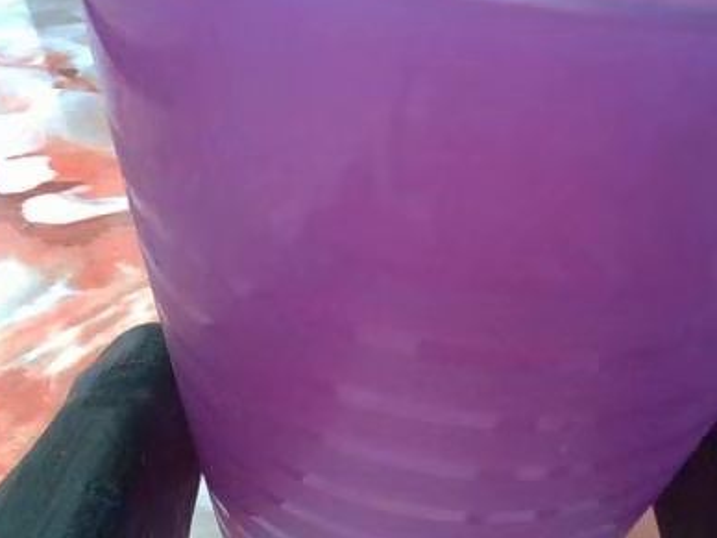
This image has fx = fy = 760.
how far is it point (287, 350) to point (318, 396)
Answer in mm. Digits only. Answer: 5
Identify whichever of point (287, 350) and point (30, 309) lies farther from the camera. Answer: point (30, 309)
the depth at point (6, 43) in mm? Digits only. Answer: 415
